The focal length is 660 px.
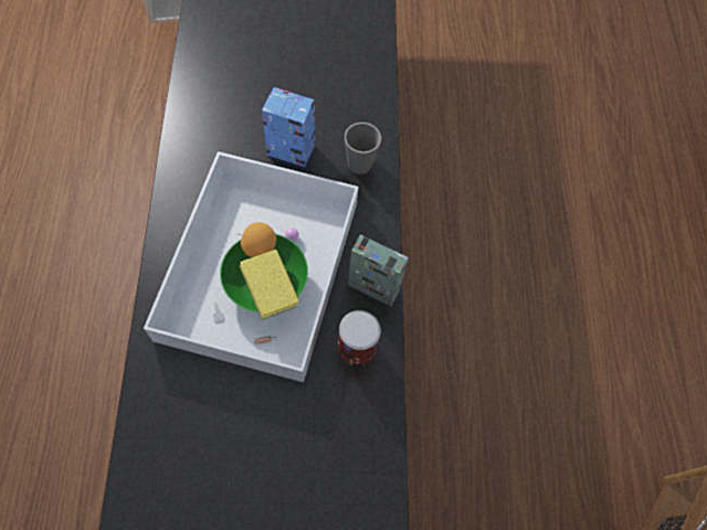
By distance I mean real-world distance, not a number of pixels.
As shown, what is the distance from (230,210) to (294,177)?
0.154 metres

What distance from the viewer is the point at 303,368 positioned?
118.3 cm

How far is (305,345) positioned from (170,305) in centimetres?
27.7

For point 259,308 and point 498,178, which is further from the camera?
point 498,178

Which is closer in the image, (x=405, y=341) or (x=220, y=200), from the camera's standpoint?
(x=220, y=200)

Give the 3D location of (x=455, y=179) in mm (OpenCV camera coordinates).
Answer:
(359, -301, 2327)

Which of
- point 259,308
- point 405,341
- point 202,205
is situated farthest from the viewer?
point 405,341

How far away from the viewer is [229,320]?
1.289 m

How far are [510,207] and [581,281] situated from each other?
1.131ft

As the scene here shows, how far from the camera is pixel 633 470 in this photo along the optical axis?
6.353 feet

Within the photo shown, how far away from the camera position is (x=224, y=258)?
1.289 meters

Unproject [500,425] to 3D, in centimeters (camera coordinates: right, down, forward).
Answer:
(43.9, 47.9, 197.2)

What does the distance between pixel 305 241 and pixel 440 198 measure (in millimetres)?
1022

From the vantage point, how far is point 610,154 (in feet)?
7.894

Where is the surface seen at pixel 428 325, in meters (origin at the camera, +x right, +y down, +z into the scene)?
(0.236, 0.191, 2.094)

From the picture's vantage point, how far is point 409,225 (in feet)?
7.350

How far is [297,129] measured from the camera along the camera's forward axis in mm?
1332

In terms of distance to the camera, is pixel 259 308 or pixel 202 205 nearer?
pixel 259 308

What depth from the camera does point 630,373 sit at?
2.060 meters

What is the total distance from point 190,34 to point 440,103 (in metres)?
1.131

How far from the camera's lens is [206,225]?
54.06 inches

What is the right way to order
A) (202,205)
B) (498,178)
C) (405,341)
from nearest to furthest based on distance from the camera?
(202,205)
(405,341)
(498,178)

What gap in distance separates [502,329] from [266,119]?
1.118 meters
